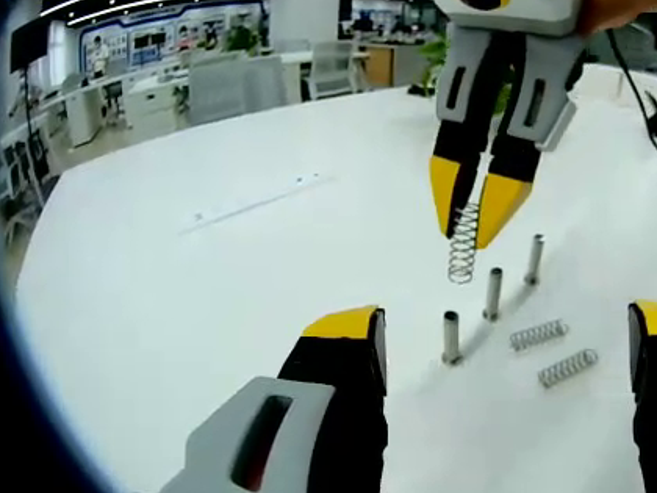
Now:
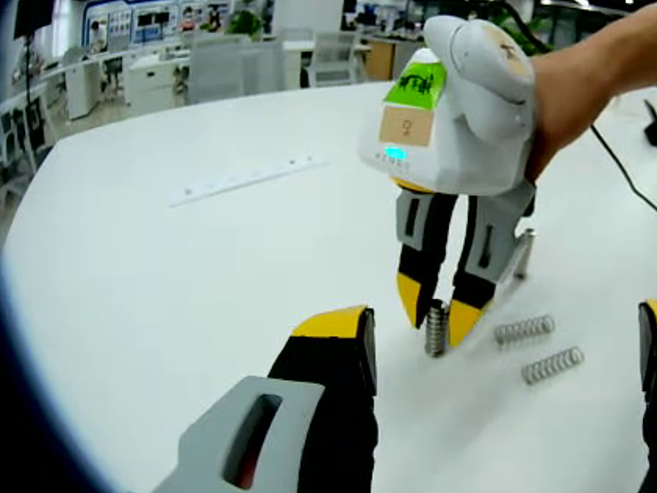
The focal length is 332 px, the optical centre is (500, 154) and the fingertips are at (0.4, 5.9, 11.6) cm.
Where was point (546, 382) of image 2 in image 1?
[562, 384]
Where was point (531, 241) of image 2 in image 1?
[540, 247]
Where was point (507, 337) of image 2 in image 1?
[523, 342]
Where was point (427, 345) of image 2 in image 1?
[444, 353]
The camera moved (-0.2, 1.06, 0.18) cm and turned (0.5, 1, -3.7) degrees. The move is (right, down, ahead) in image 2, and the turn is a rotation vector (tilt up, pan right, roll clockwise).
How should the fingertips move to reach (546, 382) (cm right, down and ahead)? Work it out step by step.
In image 1: (562, 384)
Lens distortion: too large to triangulate
Depth by eye ≈ 21.6 cm
Right of the camera ≈ 3.6 cm
Down from the camera ≈ 18.1 cm
From the fingertips = (right, down, depth) - fingertips = (3.6, 18.1, 21.6) - (0.4, 5.9, 11.6) = (3.2, 12.2, 10.0) cm
Between the fingers? no
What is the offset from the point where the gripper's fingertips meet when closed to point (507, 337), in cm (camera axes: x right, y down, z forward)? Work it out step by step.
In image 1: (523, 342)
Lens distortion: too large to triangulate
Depth by eye ≈ 25.3 cm
Right of the camera ≈ 0.6 cm
Down from the camera ≈ 15.6 cm
From the fingertips = (right, down, depth) - fingertips = (0.6, 15.6, 25.3) - (0.4, 5.9, 11.6) = (0.2, 9.7, 13.7) cm
Between the fingers? no
